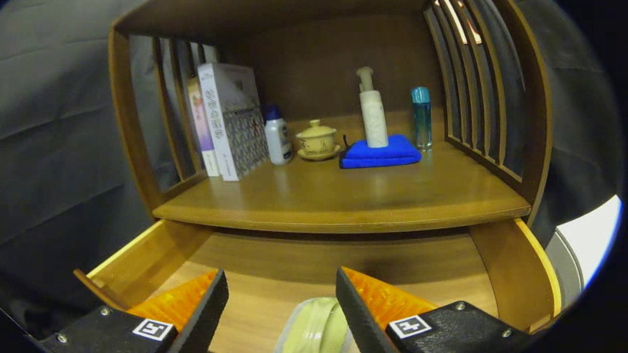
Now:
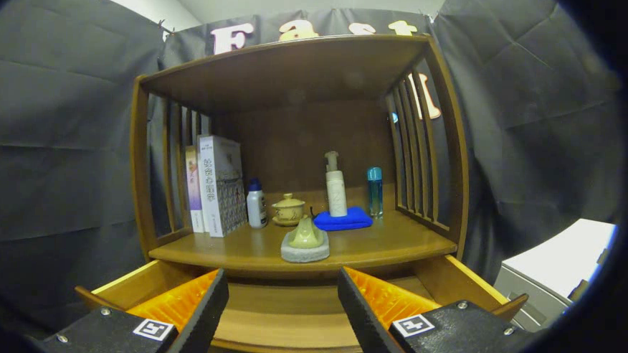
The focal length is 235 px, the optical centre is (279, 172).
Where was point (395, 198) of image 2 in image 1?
[445, 126]
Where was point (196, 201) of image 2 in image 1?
[206, 140]
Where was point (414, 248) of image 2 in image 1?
[471, 206]
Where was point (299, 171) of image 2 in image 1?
[326, 93]
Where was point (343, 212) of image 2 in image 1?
[383, 142]
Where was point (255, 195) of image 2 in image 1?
[274, 125]
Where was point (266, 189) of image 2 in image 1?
[288, 116]
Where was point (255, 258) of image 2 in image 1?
[275, 213]
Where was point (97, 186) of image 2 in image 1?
[114, 142]
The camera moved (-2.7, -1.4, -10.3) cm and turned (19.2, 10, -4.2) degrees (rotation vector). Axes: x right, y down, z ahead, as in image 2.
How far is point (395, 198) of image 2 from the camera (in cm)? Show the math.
Match in image 1: (445, 126)
Lens distortion: too large to triangulate
Depth by eye ~ 60.2 cm
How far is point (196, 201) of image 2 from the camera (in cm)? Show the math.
Match in image 1: (206, 140)
Lens distortion: too large to triangulate
Depth by eye ~ 52.7 cm
